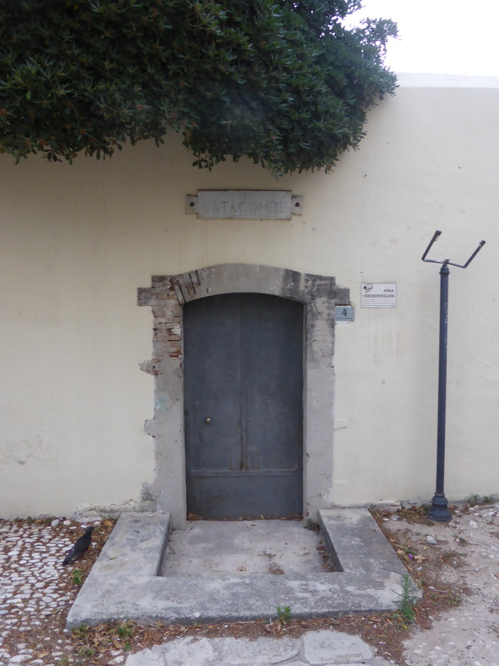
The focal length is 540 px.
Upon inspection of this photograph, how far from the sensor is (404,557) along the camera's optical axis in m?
4.15

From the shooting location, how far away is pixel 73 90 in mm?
3282

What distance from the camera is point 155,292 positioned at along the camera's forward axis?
15.4ft

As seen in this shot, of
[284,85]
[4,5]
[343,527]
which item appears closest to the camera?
[4,5]

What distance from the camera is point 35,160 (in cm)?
463

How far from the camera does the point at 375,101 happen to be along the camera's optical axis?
4660 mm

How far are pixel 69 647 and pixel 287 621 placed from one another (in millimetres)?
1318

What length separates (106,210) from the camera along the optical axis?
4669mm

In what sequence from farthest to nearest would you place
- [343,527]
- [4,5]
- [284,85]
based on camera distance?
[343,527] → [284,85] → [4,5]

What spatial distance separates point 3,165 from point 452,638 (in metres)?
4.85

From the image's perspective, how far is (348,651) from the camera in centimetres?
317

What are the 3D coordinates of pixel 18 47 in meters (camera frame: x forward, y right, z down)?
(3.22, -1.36, -1.67)

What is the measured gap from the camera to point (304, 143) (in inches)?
162

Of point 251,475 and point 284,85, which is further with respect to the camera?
point 251,475

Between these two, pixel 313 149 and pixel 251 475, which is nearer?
pixel 313 149

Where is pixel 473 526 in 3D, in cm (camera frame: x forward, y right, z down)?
(459, 190, 164)

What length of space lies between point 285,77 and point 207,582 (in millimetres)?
3514

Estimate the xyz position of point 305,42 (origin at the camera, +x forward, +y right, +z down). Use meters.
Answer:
(4.03, 0.41, -2.15)

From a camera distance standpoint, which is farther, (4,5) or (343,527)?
(343,527)

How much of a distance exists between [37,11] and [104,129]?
0.73 m

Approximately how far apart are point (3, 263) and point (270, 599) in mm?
3446

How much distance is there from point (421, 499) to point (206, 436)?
80.3 inches

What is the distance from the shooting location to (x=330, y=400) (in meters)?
4.82
